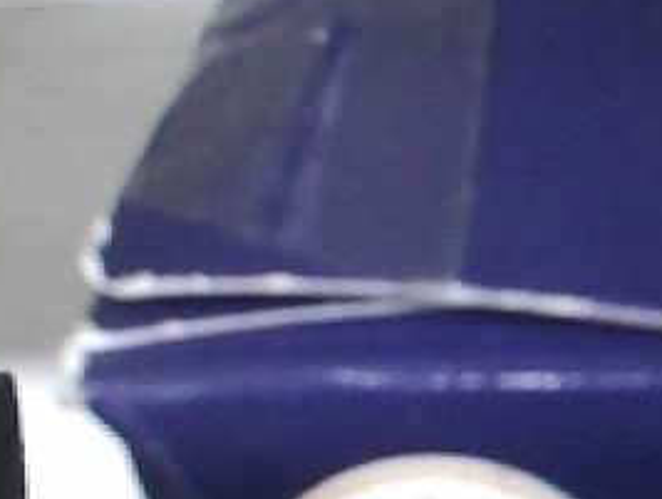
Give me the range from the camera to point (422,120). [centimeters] approx. 7.9 cm
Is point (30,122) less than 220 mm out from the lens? nope
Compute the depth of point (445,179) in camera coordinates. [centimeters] approx. 7.4 cm
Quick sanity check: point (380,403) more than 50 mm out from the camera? yep
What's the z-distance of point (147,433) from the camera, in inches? approx. 2.7 in
